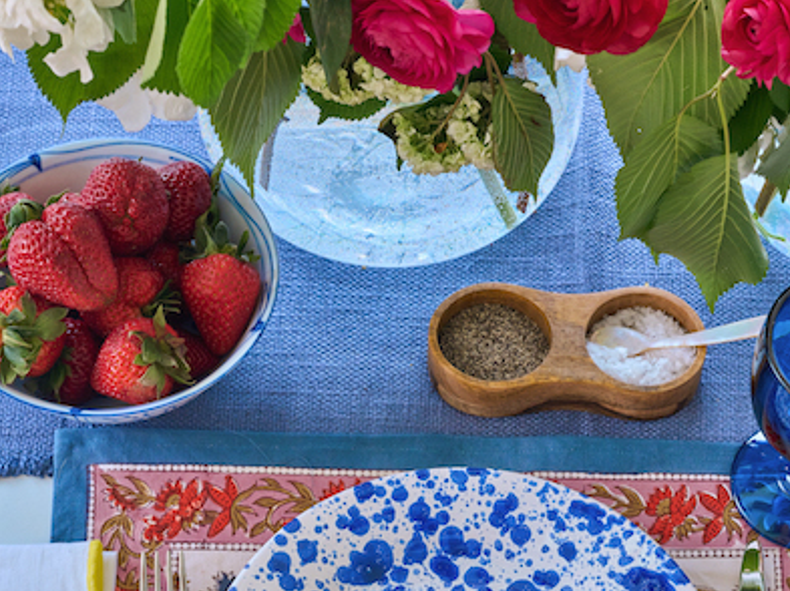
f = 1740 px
the glass vase at (386,198) distance from viewpoint:
37 inches.
